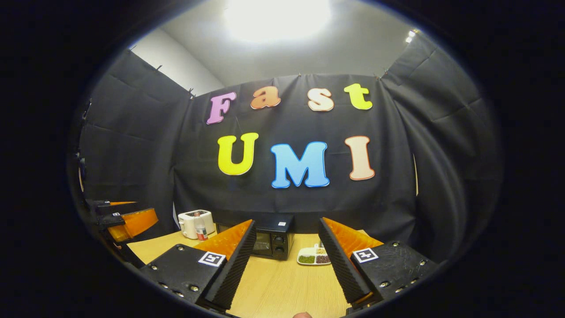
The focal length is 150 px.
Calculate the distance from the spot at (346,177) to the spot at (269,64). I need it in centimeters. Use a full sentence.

The real-world distance between the spot at (346,177) and the spot at (269,64) is approximately 236.5 centimetres.

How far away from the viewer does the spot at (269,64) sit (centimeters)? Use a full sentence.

Seen from the camera, the spot at (269,64) lies at a depth of 187.8 centimetres.

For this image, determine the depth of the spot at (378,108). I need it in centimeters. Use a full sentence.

From the look of it, the spot at (378,108) is 89.5 centimetres from the camera.

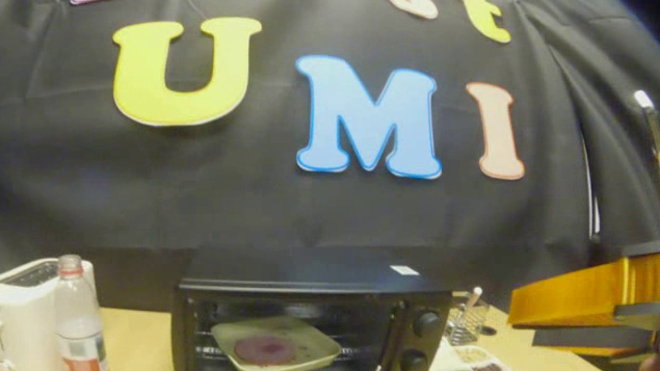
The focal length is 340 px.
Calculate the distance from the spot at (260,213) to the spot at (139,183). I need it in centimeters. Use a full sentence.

The real-world distance between the spot at (260,213) and the spot at (139,183) is approximately 26.6 centimetres.

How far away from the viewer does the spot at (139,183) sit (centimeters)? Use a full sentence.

Seen from the camera, the spot at (139,183) lies at a depth of 60.7 centimetres.

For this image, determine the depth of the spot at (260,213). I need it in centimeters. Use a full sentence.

From the look of it, the spot at (260,213) is 68.0 centimetres from the camera.

